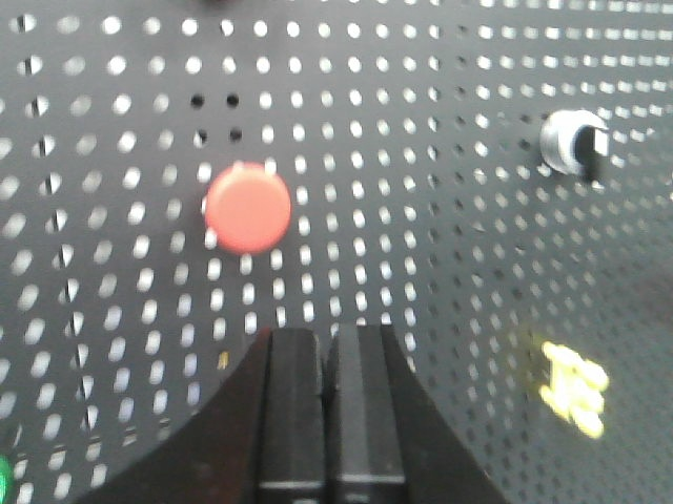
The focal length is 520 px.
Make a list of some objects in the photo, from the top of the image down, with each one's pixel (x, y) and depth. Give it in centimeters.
1. black perforated panel: [488, 182]; 30.9 cm
2. red round disc: [248, 208]; 23.5 cm
3. yellow plastic part: [573, 393]; 32.7 cm

